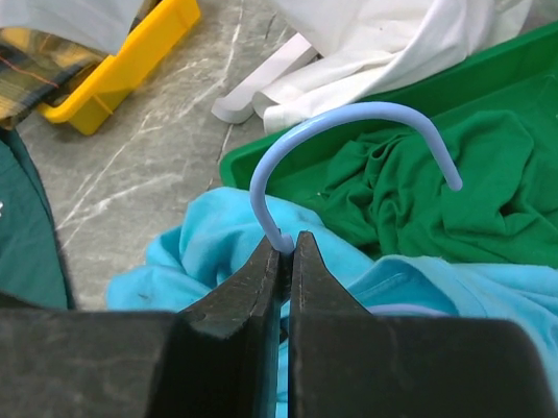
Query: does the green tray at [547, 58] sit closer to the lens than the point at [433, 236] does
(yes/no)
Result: No.
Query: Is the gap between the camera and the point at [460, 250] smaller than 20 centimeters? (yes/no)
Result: No.
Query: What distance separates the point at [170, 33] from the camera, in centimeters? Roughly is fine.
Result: Approximately 51 centimeters.
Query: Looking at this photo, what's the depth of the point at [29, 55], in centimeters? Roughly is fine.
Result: Approximately 48 centimeters.
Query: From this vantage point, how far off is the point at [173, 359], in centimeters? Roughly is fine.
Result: Approximately 4 centimeters.
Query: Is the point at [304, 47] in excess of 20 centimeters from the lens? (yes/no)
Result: Yes.
